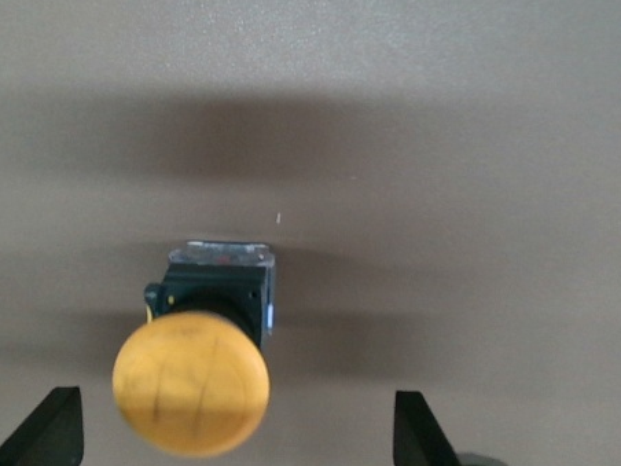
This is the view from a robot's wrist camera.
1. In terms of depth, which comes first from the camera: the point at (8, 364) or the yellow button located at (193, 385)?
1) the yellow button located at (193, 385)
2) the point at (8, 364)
1) the yellow button located at (193, 385)
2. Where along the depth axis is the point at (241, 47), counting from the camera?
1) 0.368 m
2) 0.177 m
2) 0.177 m
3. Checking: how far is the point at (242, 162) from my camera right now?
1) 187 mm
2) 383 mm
1) 187 mm
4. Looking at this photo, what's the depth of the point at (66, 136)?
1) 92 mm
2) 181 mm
2) 181 mm
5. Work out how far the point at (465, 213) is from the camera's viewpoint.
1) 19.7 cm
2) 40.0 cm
1) 19.7 cm
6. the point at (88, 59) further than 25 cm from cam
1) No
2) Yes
1) No
